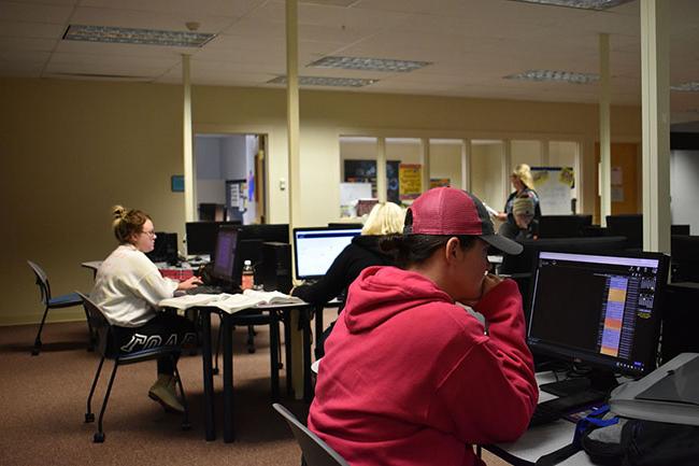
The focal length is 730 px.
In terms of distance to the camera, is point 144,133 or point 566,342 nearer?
point 566,342

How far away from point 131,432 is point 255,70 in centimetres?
518

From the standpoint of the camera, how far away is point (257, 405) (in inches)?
196

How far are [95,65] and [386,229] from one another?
511 centimetres

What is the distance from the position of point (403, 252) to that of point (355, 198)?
358 inches

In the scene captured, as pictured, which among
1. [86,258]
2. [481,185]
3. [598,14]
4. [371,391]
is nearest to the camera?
[371,391]

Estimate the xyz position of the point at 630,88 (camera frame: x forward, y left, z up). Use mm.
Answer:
(10438, -4008, 2054)

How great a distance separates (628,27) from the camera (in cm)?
677

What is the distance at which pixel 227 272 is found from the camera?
17.6ft

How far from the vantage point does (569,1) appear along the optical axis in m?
5.90

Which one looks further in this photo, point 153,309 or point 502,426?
point 153,309

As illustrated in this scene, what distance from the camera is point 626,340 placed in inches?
82.3

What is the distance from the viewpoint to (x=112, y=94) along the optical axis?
9.25 metres

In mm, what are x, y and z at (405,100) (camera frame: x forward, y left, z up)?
(10727, -827, 1937)

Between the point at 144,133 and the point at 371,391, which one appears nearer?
the point at 371,391

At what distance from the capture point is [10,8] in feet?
18.9

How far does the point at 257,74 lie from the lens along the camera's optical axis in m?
8.88

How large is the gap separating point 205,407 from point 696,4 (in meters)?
5.18

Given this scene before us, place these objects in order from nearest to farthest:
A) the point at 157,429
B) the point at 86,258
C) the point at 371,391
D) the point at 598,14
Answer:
the point at 371,391, the point at 157,429, the point at 598,14, the point at 86,258

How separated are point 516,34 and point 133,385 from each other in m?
4.64

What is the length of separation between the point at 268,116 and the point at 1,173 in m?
3.40

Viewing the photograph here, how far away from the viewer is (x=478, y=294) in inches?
73.6

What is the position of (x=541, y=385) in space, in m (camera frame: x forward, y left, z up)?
(2.34, -0.61, -0.49)
